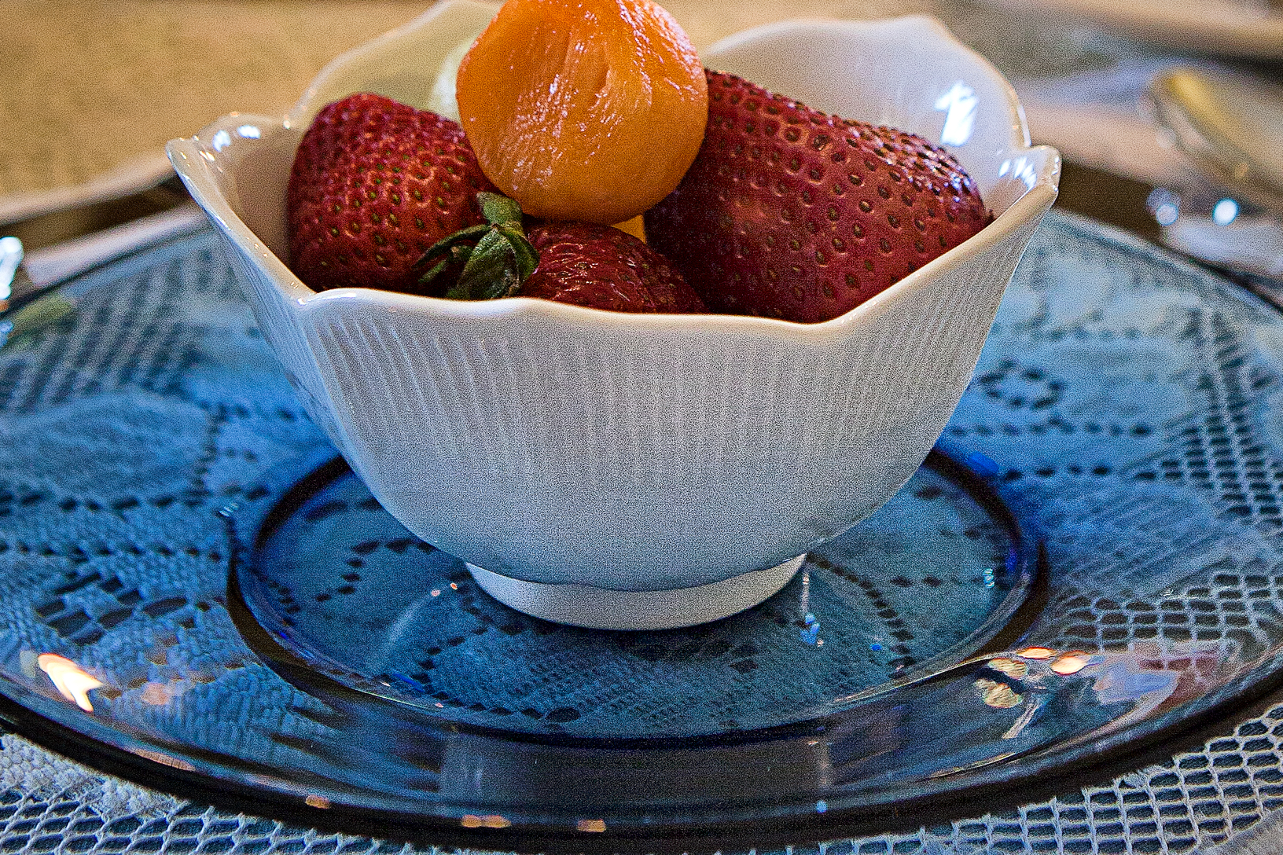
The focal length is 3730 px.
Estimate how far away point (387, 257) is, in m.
0.505
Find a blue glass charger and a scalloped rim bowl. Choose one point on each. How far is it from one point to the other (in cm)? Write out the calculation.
Blue glass charger: at (769, 722), depth ≈ 46.4 cm
Scalloped rim bowl: at (615, 392), depth ≈ 47.1 cm
Gap in the image plane ≈ 4.5 cm
Depth gap = 47.1 − 46.4 = 0.7 cm
Straight-line distance = √(gap in the image plane² + depth gap²) = √(4.5² + 0.7²) = 4.6 cm
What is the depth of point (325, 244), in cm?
50.7
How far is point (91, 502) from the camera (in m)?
0.519
